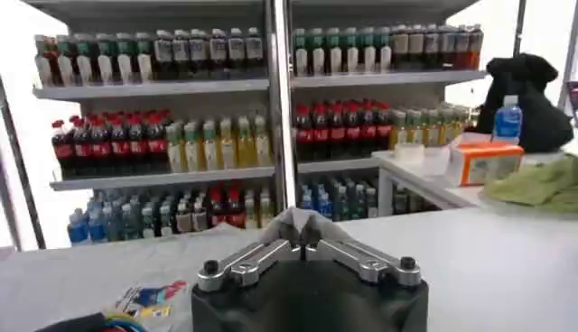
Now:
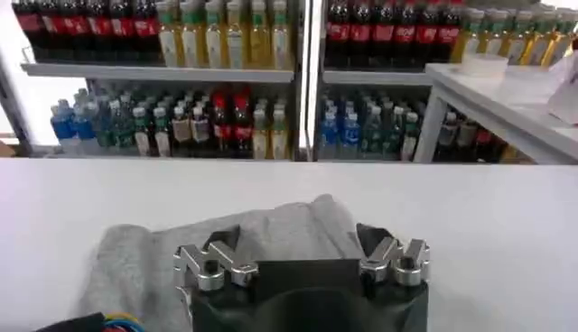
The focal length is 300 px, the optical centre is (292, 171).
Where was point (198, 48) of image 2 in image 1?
[198, 156]
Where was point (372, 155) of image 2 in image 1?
hidden
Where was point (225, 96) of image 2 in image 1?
[219, 191]
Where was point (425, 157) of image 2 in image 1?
hidden
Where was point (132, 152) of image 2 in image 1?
hidden
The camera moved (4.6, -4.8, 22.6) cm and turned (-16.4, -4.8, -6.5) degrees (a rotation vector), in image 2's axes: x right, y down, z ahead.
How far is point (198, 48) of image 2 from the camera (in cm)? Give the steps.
Same point in image 1: (198, 156)
Lens distortion: small
Corrected for the turn = (198, 156) rotated by (16.4, 4.8, 6.5) degrees = (228, 58)
Parallax in x = 228 − 198 = 30 px
Pixels from centre = 228 − 292 = -64 px
Depth = (focal length × move right − pixels from centre × move ahead) ÷ parallax = (300 × 4.6 − (-64) × 22.6) ÷ 30 = (1380 − (-1446.4)) ÷ 30 = 2826.4 ÷ 30 = 94.2 cm
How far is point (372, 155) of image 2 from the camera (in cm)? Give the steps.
Same point in image 1: hidden, so can't triangulate
Depth by eye ≈ 111.1 cm
